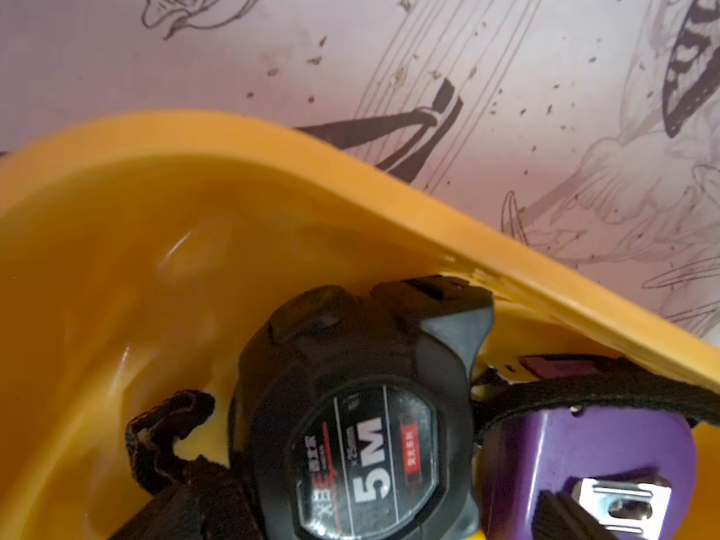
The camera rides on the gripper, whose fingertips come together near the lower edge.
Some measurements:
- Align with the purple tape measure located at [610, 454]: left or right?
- right
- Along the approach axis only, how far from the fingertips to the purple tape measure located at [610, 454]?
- I'd say 23 millimeters.
